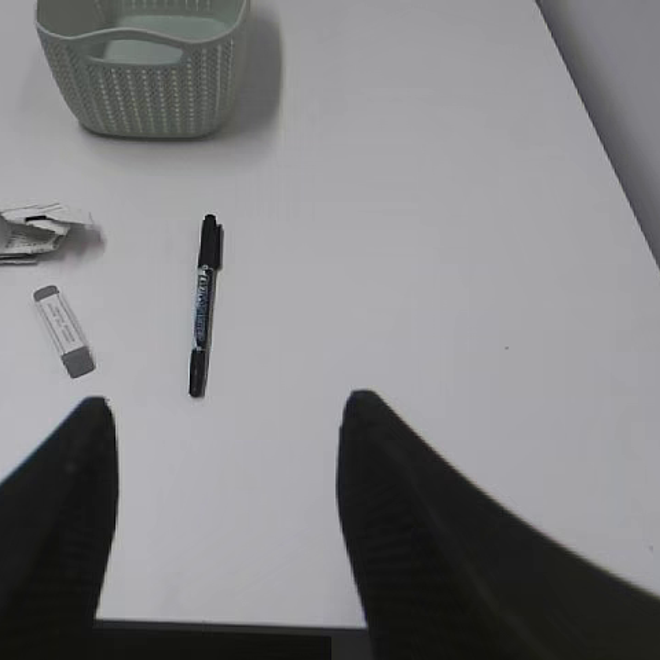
Prompt: Were the basket located at (142, 68) exchanged with an item placed at the very middle of the picture, in which direction, left or right, would the basket located at (142, 68) be carried?
Response: Right.

Prompt: Which way should the basket located at (142, 68) slide to reach the nearer side edge of the photo, right or left?
Response: Left.

